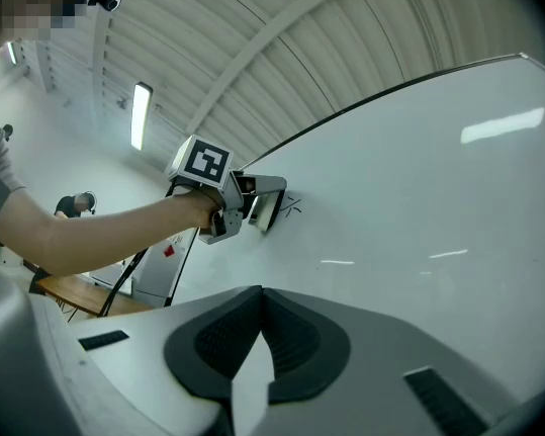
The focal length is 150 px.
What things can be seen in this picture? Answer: In view are a whiteboard with a small dark scribble, an arm with a hand-held gripper holding an eraser, black gripper fingers in front, a wooden table or bench, another person in the background, and a ceiling with lights.
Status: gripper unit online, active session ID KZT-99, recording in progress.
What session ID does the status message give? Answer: The session ID given is KZT-99.
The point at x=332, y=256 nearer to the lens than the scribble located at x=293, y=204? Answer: yes
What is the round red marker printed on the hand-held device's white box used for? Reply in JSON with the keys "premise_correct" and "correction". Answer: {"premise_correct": false, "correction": "The marker on the white box is a square black-and-white pattern, not round and red."}
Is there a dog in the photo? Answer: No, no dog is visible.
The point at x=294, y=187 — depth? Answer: around 12.4 in
